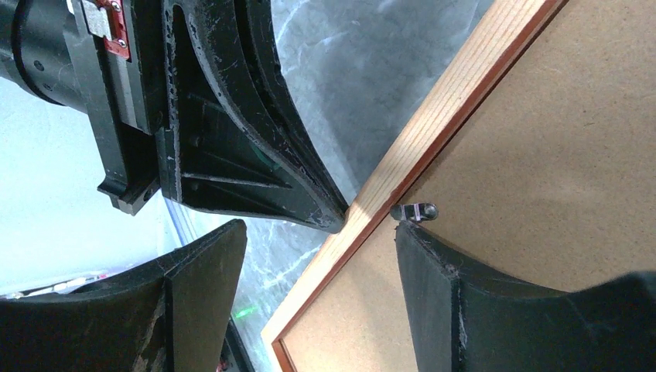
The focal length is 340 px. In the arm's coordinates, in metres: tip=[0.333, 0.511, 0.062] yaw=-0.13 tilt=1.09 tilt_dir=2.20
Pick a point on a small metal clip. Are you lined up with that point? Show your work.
Small metal clip: at (418, 212)
Going straight down, the gripper lands at: (368, 216)
Offset right in the picture ≈ 0.027 m
Offset up in the picture ≈ 0.007 m
Picture right, in the arm's axes = (cos(yaw), sin(yaw)) = (cos(-0.13), sin(-0.13)) = (0.992, -0.130)
Picture up, in the arm's axes = (-sin(yaw), cos(yaw)) = (0.130, 0.992)
Move = offset right * picture right + offset up * picture up = 0.027 * (0.992, -0.130) + 0.007 * (0.130, 0.992) = (0.028, 0.003) m
Goal = tip + move = (0.333, 0.511) + (0.028, 0.003) = (0.361, 0.514) m
Length of the move = sqrt(0.028^2 + 0.003^2) = 0.028 m
Lined up (within 0.02 m)? 0.028 >= 0.02, so no
